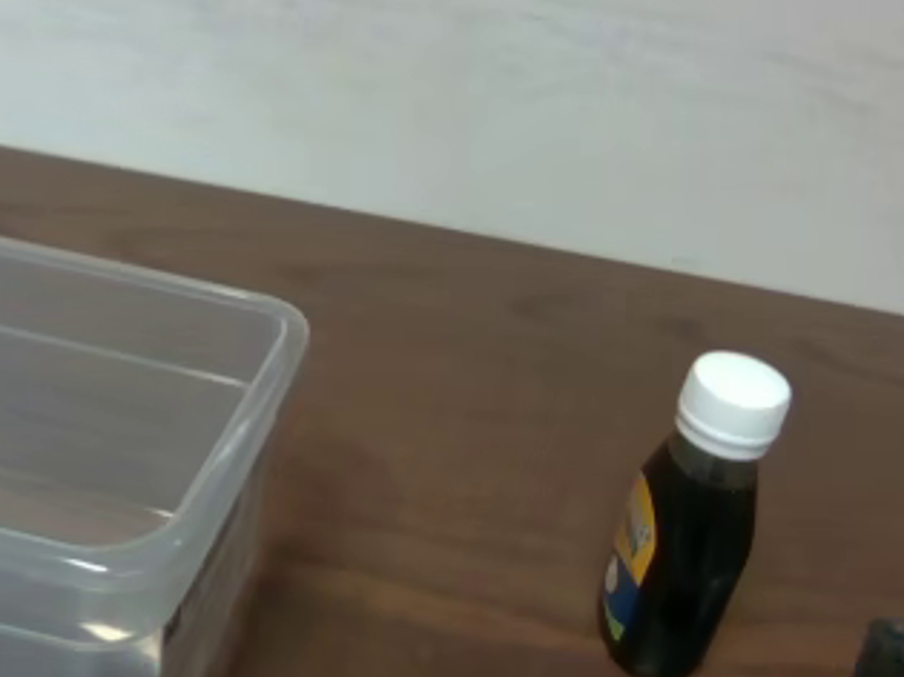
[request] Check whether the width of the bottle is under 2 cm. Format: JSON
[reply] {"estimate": false}
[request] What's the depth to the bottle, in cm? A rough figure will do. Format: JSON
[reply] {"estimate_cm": 29}
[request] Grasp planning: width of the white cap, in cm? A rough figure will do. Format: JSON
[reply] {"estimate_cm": 3}
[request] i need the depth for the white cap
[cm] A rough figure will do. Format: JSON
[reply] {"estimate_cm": 27}
